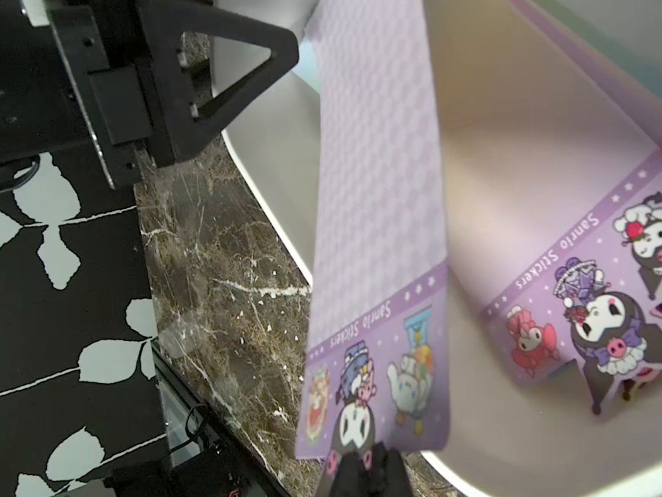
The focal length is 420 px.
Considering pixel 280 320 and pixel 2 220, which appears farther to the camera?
pixel 2 220

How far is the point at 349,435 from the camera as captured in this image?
0.116m

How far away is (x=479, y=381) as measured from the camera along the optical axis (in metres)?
0.181

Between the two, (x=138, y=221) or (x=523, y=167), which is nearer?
(x=523, y=167)

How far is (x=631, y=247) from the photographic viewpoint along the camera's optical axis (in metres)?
0.138

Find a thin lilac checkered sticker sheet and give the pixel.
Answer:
[377, 130]

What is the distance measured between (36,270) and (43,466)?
0.957 feet

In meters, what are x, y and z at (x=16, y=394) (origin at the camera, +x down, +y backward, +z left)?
(0.197, -0.677, 0.460)

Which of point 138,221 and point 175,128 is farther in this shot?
point 138,221

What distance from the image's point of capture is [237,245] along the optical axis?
1.363 feet

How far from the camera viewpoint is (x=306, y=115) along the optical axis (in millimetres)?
236

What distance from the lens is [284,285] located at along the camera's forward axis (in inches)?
14.12

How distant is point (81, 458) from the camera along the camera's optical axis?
0.748m

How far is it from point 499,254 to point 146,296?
70.1cm

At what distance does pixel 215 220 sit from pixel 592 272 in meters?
0.364

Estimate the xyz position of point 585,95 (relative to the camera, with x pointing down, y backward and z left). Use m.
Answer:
(-0.051, -0.141, -0.090)

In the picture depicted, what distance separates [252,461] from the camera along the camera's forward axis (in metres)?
0.496

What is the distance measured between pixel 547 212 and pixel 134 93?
0.164 meters
